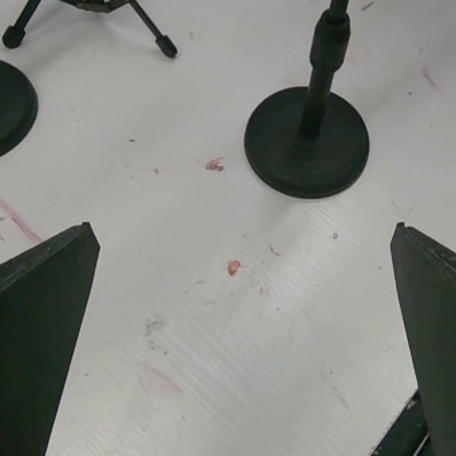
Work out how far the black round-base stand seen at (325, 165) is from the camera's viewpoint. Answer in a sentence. The camera is separated from the black round-base stand seen at (325, 165) by 44.4 cm.
